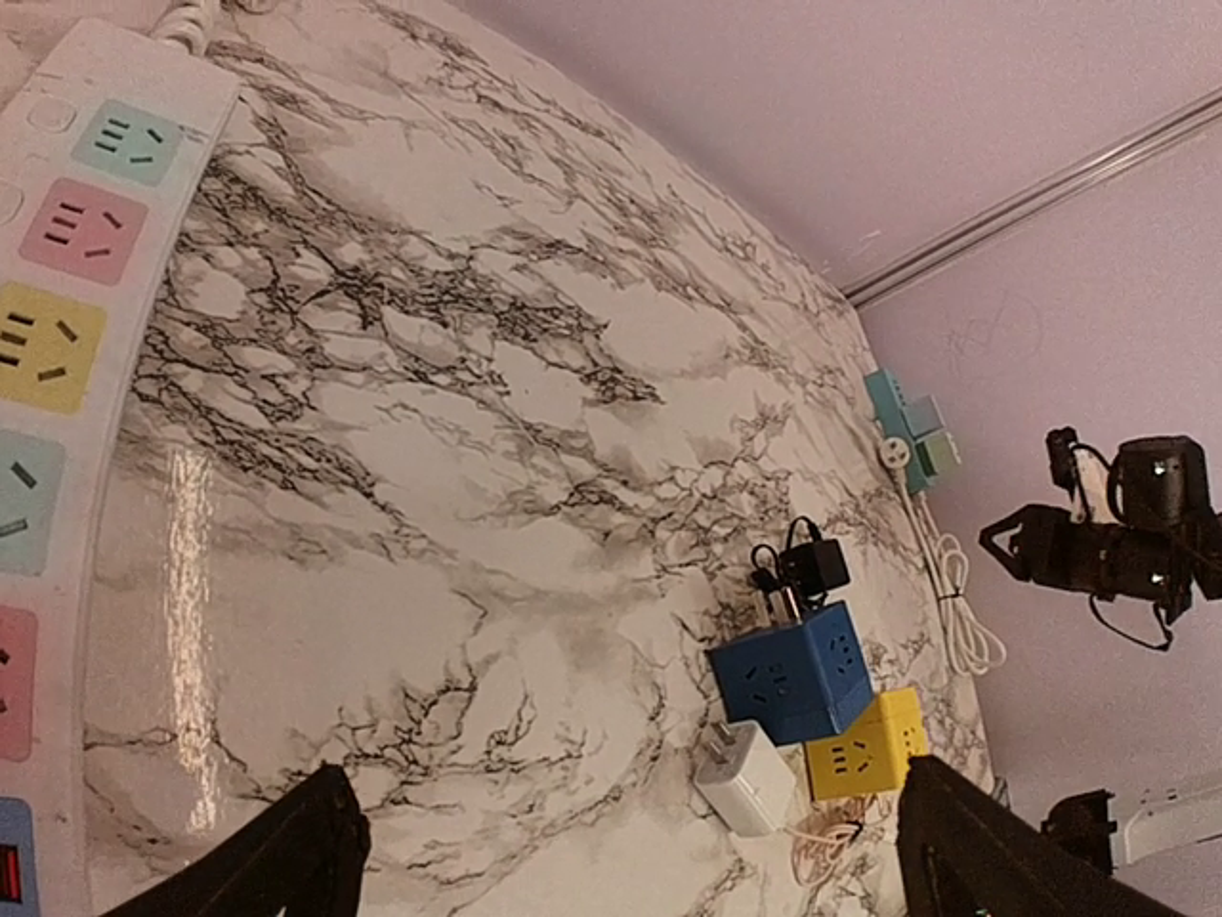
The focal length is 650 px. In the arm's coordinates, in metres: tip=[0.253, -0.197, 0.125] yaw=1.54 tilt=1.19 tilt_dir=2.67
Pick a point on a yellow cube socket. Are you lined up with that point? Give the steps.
Yellow cube socket: pixel (860, 763)
Going straight down, the gripper lands at: (337, 800)
Offset right in the picture: about 0.282 m
Offset up in the picture: about 0.028 m
Picture right, in the arm's axes = (cos(yaw), sin(yaw)) = (cos(1.54), sin(1.54)) = (0.031, 1.000)
Picture up, in the arm's axes = (-sin(yaw), cos(yaw)) = (-1.000, 0.031)
Move = offset right * picture right + offset up * picture up = 0.282 * (0.031, 1.000) + 0.028 * (-1.000, 0.031) = (-0.019, 0.283) m
New position = tip + move = (0.253, -0.197) + (-0.019, 0.283) = (0.234, 0.086) m
Length of the move = sqrt((-0.019)^2 + 0.283^2) = 0.284 m
Lined up (within 0.02 m)? 0.284 >= 0.02, so no
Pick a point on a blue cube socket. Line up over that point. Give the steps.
Blue cube socket: pixel (795, 679)
Going straight down, the gripper lands at: (337, 800)
Offset right in the picture: about 0.196 m
Offset up in the picture: about 0.066 m
Picture right, in the arm's axes = (cos(yaw), sin(yaw)) = (cos(1.54), sin(1.54)) = (0.031, 1.000)
Picture up, in the arm's axes = (-sin(yaw), cos(yaw)) = (-1.000, 0.031)
Move = offset right * picture right + offset up * picture up = 0.196 * (0.031, 1.000) + 0.066 * (-1.000, 0.031) = (-0.060, 0.198) m
New position = tip + move = (0.253, -0.197) + (-0.060, 0.198) = (0.193, 0.001) m
Length of the move = sqrt((-0.060)^2 + 0.198^2) = 0.207 m
Lined up before the move (within 0.02 m)? 0.207 >= 0.02, so no
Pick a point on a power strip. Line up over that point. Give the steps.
Power strip: pixel (107, 134)
Going straight down, the gripper lands at: (337, 800)
Offset right in the picture: about -0.148 m
Offset up in the picture: about 0.167 m
Picture right, in the arm's axes = (cos(yaw), sin(yaw)) = (cos(1.54), sin(1.54)) = (0.031, 1.000)
Picture up, in the arm's axes = (-sin(yaw), cos(yaw)) = (-1.000, 0.031)
Move = offset right * picture right + offset up * picture up = -0.148 * (0.031, 1.000) + 0.167 * (-1.000, 0.031) = (-0.172, -0.143) m
New position = tip + move = (0.253, -0.197) + (-0.172, -0.143) = (0.081, -0.340) m
Length of the move = sqrt((-0.172)^2 + (-0.143)^2) = 0.224 m
Lined up before the move (within 0.02 m)? 0.224 >= 0.02, so no
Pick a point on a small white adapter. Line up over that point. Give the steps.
Small white adapter: pixel (745, 778)
Going straight down, the gripper lands at: (337, 800)
Offset right in the picture: about 0.174 m
Offset up in the picture: about 0.019 m
Picture right, in the arm's axes = (cos(yaw), sin(yaw)) = (cos(1.54), sin(1.54)) = (0.031, 1.000)
Picture up, in the arm's axes = (-sin(yaw), cos(yaw)) = (-1.000, 0.031)
Move = offset right * picture right + offset up * picture up = 0.174 * (0.031, 1.000) + 0.019 * (-1.000, 0.031) = (-0.014, 0.175) m
New position = tip + move = (0.253, -0.197) + (-0.014, 0.175) = (0.239, -0.022) m
Length of the move = sqrt((-0.014)^2 + 0.175^2) = 0.176 m
Lined up before the move (within 0.02 m)? 0.176 >= 0.02, so no
